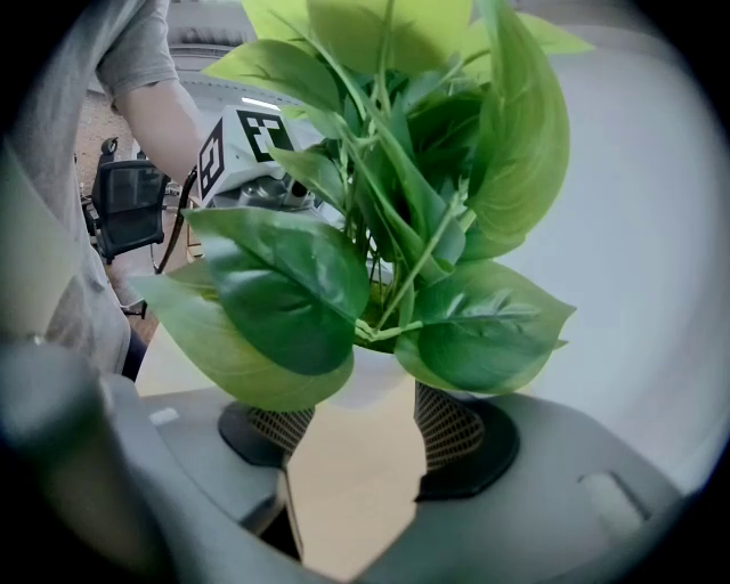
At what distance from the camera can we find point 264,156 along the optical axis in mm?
102

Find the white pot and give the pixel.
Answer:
(368, 384)

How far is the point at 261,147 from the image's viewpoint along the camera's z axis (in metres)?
0.100

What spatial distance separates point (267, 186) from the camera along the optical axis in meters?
0.120
